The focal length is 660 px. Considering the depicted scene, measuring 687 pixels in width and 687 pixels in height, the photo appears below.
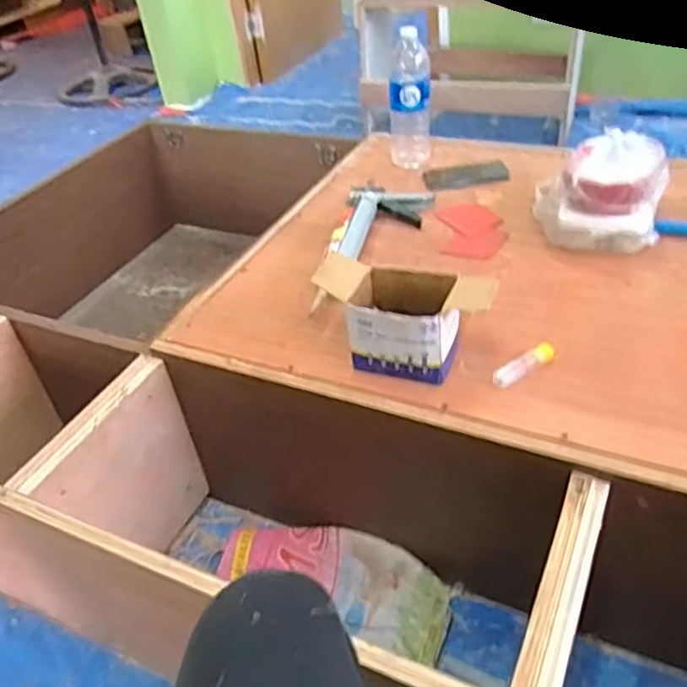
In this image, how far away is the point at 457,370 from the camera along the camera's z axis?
0.848 meters

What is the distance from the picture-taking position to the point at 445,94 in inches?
89.86

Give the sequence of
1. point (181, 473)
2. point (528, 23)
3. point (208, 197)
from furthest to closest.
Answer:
point (528, 23) → point (208, 197) → point (181, 473)

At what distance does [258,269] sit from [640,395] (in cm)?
59.8

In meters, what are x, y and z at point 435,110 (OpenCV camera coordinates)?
(0.319, -0.809, 2.310)

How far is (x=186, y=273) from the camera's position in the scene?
1.675 m

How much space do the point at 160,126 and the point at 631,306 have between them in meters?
1.203

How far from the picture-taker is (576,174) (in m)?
0.963

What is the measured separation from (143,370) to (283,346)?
200mm

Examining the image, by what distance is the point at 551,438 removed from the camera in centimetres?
75.1

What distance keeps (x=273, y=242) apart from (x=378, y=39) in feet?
3.873

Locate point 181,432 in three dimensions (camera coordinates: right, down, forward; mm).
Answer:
(-253, 140, 1040)

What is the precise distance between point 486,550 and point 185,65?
2.203m

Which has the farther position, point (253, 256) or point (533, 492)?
point (253, 256)

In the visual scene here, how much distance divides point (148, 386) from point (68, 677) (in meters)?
0.423

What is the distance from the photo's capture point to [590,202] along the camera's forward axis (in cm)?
97.2

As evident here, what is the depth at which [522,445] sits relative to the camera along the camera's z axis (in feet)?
2.469

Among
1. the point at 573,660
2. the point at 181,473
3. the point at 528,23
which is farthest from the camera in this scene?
the point at 528,23

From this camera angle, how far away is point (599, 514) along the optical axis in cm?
69.4

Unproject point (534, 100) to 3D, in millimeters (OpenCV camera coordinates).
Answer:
(612, -779, 2124)

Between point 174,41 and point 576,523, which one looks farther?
point 174,41

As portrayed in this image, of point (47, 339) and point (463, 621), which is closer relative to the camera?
point (463, 621)

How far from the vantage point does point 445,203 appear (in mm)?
1169
